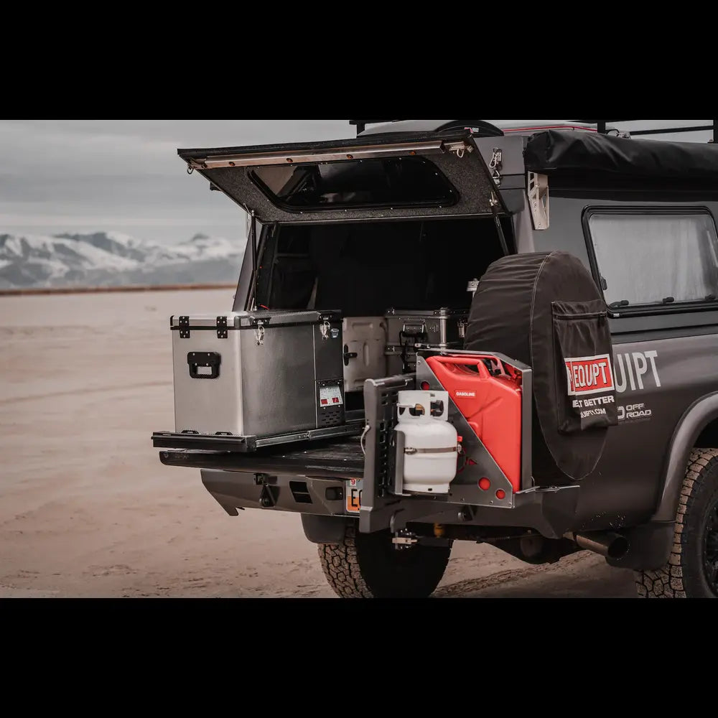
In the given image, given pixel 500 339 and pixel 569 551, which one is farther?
pixel 569 551

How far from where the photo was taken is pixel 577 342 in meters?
4.88

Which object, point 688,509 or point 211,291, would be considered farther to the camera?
point 211,291

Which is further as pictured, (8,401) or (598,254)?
(8,401)

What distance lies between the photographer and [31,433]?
494 inches

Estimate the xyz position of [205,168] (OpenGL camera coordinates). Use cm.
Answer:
(-72, 90, -609)

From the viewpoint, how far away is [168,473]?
10.2 metres

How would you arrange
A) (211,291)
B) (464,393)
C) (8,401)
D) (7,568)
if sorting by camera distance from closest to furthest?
(464,393) → (7,568) → (8,401) → (211,291)

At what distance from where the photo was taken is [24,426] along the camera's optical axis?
13016 millimetres

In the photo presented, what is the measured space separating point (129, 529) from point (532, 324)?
4275 mm

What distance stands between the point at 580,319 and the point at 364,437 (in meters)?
0.93

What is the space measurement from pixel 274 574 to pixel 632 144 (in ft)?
10.2

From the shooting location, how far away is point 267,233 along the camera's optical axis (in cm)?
645

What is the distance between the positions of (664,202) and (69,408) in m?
9.58

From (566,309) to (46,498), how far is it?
18.0 ft

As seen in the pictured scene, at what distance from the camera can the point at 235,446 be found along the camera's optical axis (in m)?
5.54

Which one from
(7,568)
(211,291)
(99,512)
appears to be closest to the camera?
(7,568)

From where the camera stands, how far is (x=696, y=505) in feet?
18.7

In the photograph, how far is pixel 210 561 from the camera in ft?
24.5

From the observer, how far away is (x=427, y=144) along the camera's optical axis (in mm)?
5305

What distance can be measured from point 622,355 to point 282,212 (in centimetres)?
188

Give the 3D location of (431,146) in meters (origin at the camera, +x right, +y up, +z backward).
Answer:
(0.30, 0.87, -5.30)

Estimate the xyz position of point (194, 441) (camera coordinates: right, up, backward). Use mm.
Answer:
(-716, -357, -5625)
